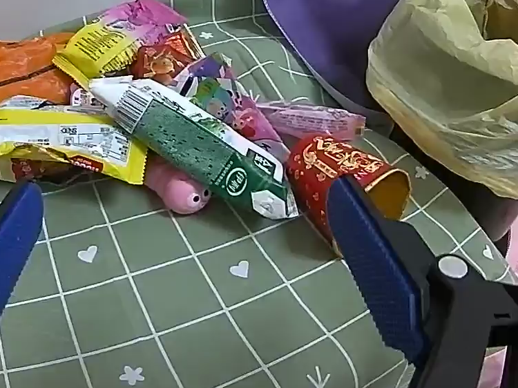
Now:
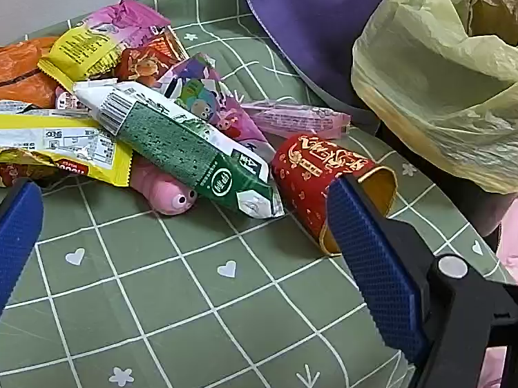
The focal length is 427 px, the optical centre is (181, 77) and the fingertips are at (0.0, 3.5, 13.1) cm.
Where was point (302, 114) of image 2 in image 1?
[317, 115]
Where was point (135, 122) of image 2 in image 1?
[151, 120]
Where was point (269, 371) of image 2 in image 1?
[280, 372]
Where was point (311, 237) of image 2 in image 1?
[325, 239]
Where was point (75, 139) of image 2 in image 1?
[90, 136]
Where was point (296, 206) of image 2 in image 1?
[310, 206]
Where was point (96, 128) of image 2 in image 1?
[111, 126]
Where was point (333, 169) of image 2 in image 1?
[348, 170]
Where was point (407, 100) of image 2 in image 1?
[422, 103]
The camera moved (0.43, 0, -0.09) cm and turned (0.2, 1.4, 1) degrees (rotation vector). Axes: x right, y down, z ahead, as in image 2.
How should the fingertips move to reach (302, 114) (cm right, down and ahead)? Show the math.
Match in image 1: (317, 115)
Lens distortion: small
Corrected for the turn = (317, 115) rotated by (-0.2, -1.4, -1) degrees = (306, 114)
Parallax in x = 306 - 302 = 4 px, too small to triangulate
Depth ~ 34.4 cm
Right of the camera ~ 10.1 cm
Down from the camera ~ 3.1 cm
From the fingertips = (right, down, depth) - fingertips = (10.1, 3.1, 34.4) - (0.0, 3.5, 13.1) = (10.1, -0.4, 21.3) cm
If I closed now, would that point be between the fingertips? no
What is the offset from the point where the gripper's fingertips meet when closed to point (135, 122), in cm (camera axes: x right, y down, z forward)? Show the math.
Match in image 1: (151, 120)
Lens distortion: small
Corrected for the turn = (151, 120) rotated by (-0.2, -1.4, -1) degrees = (141, 122)
Parallax in x = 141 - 135 = 6 px, too small to triangulate
Depth ~ 29.4 cm
Right of the camera = (x - centre x) * depth / focal length = (135 - 181) * 29.4 / 427 = -3.2 cm
Down from the camera = (y - centre y) * depth / focal length = (122 - 77) * 29.4 / 427 = 3.1 cm
From the fingertips = (right, down, depth) - fingertips = (-3.2, 3.1, 29.4) - (0.0, 3.5, 13.1) = (-3.2, -0.4, 16.3) cm
If I closed now, would that point be between the fingertips? no
